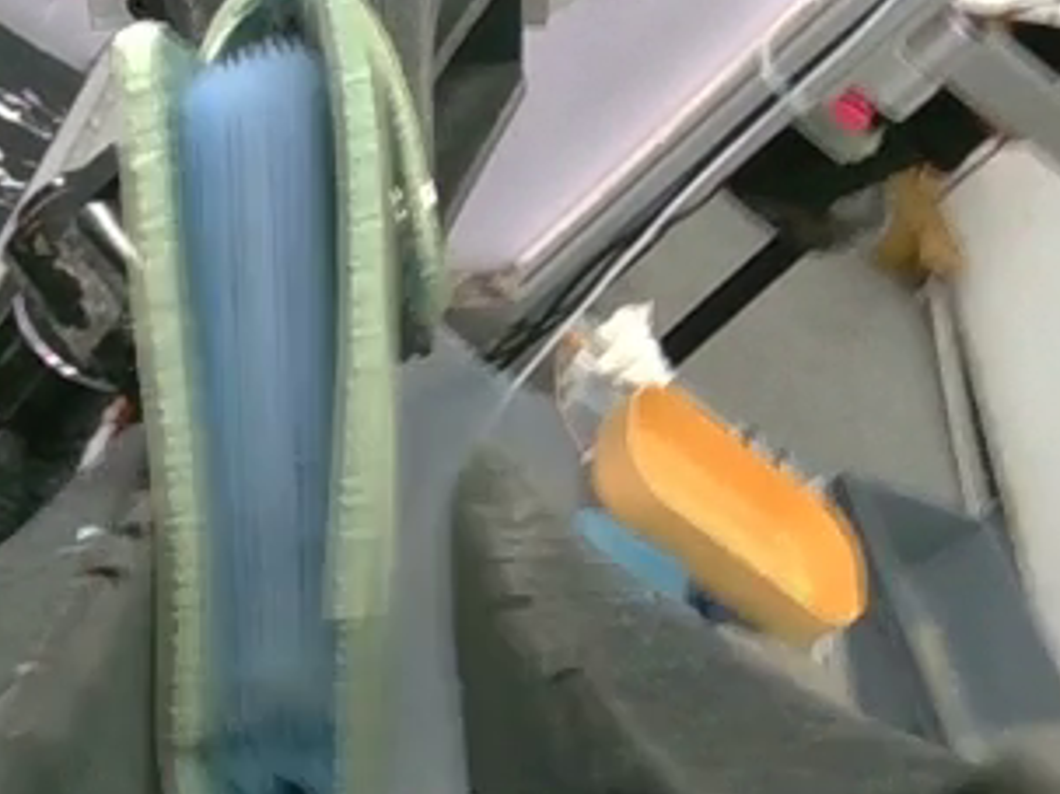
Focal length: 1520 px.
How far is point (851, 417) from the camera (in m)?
3.052
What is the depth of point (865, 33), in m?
0.785
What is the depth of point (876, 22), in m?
0.780
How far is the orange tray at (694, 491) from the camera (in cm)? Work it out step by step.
Physical span ~ 19.5 cm
Opposite edges: (609, 424), (856, 613)
Apparent span = sqrt((856 - 609)**2 + (613 - 424)**2) = 311 px
Depth = focal length * physical span / apparent span = 1520 * 19.5 / 311 = 95.3 cm
